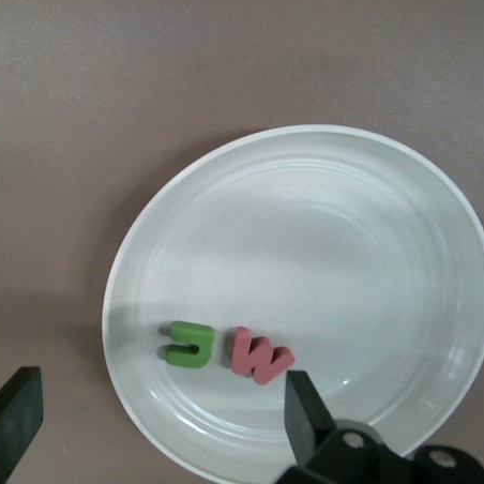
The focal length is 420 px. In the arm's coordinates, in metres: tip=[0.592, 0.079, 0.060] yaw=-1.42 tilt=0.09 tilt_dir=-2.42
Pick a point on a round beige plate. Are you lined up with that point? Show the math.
Round beige plate: pixel (362, 216)
Where the gripper would land: (167, 319)
Gap right in the picture ≈ 0.102 m
Gap up in the picture ≈ 0.054 m
Picture right, in the arm's axes = (cos(yaw), sin(yaw)) = (cos(-1.42), sin(-1.42)) = (0.150, -0.989)
Picture up, in the arm's axes = (-sin(yaw), cos(yaw)) = (0.989, 0.150)
Move = gap right × picture right + gap up × picture up = 0.102 × (0.150, -0.989) + 0.054 × (0.989, 0.150) = (0.069, -0.093) m
Target = tip + move = (0.592, 0.079) + (0.069, -0.093) = (0.661, -0.014) m
Length of the move = √(0.069² + (-0.093)²) = 0.116 m
Lined up (within 0.02 m)? 0.116 ≥ 0.02, so no
